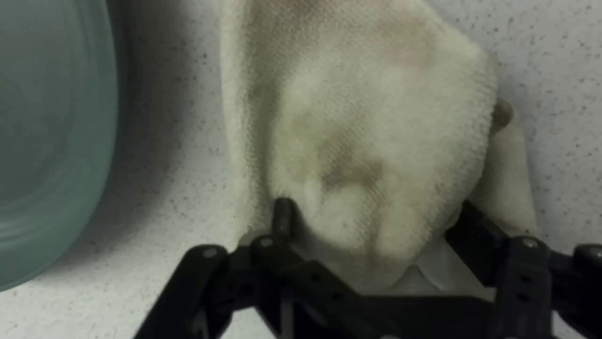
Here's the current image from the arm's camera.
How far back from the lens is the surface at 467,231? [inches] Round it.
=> 6 in
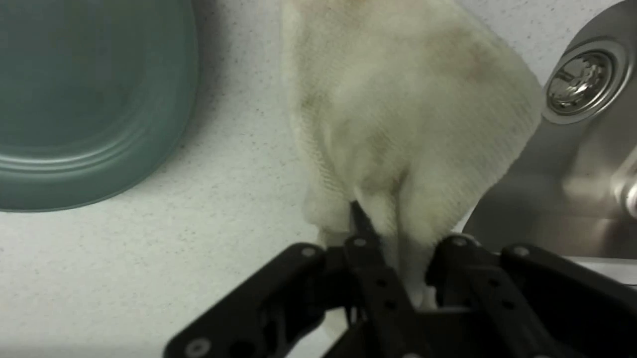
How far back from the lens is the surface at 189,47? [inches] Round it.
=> 9 in
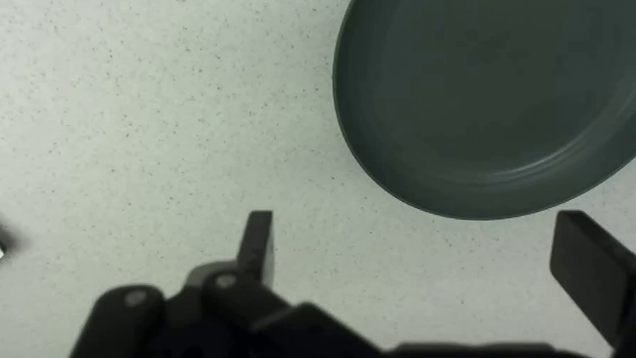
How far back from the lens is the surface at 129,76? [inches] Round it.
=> 15 in
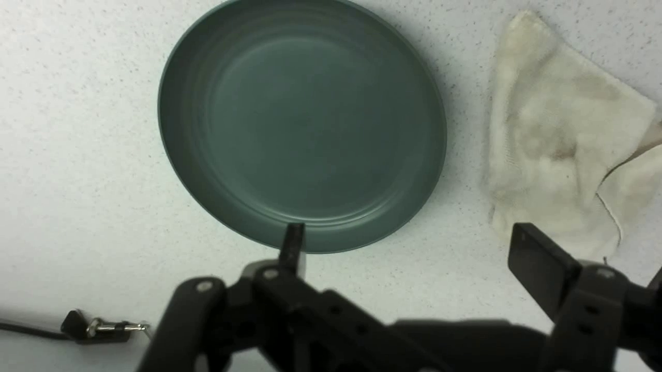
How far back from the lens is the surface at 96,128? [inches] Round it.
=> 15 in
